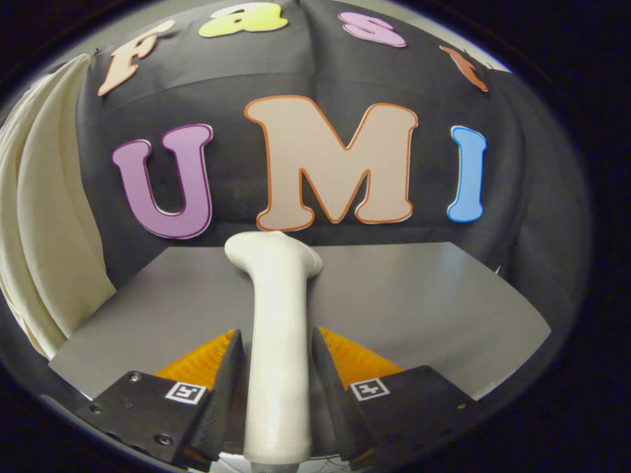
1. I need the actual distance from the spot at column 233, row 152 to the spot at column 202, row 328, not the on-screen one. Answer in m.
0.361
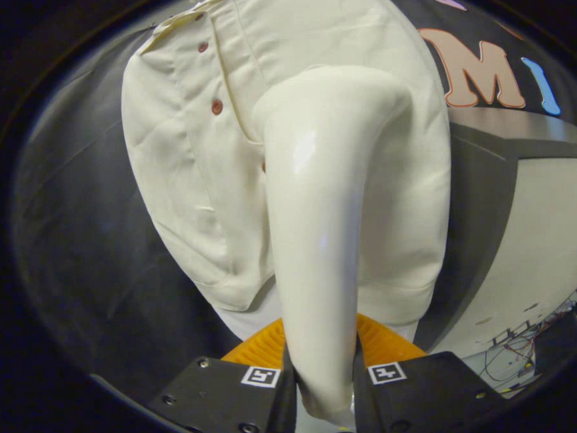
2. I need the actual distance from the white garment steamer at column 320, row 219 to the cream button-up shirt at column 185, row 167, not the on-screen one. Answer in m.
0.187
